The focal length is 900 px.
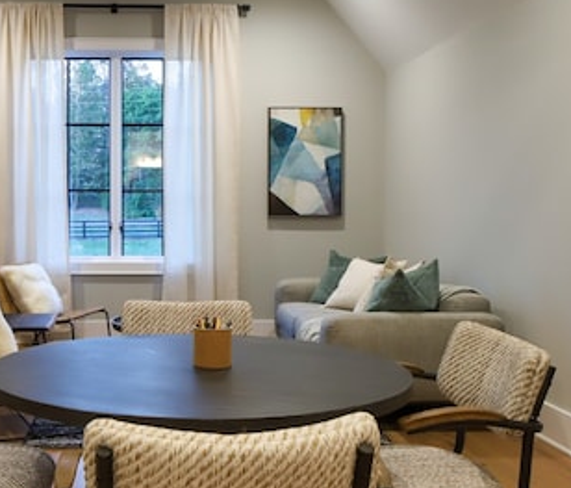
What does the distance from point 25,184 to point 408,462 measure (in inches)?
221

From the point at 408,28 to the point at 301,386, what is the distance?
5.24 metres

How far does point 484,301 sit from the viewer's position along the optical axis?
5.36 meters

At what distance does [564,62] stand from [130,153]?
4.09 meters

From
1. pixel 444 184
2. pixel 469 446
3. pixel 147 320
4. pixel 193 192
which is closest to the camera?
pixel 147 320

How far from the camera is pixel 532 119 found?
201 inches

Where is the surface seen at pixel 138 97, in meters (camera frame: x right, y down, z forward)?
(-1.28, -1.27, 7.84)

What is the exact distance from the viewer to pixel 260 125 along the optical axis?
7.81 m

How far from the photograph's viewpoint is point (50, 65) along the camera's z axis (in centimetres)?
746

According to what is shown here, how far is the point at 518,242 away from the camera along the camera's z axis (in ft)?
17.1

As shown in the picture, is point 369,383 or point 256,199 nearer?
point 369,383

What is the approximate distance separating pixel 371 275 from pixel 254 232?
5.85 ft

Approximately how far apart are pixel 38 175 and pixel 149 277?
4.19ft

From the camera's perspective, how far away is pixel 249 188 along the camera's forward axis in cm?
780

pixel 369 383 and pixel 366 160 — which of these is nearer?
pixel 369 383

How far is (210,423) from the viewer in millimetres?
1755

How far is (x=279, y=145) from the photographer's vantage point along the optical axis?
7806mm

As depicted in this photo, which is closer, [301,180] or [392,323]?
[392,323]

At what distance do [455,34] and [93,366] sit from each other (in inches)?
184

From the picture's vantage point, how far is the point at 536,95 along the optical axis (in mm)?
5067

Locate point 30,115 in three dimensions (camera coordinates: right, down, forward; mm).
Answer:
(-2116, -1067, 7391)

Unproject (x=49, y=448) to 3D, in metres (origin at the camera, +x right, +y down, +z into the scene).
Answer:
(-1.16, 1.00, 4.24)

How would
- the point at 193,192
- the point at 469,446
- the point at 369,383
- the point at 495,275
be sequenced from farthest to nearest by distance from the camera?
the point at 193,192, the point at 495,275, the point at 469,446, the point at 369,383
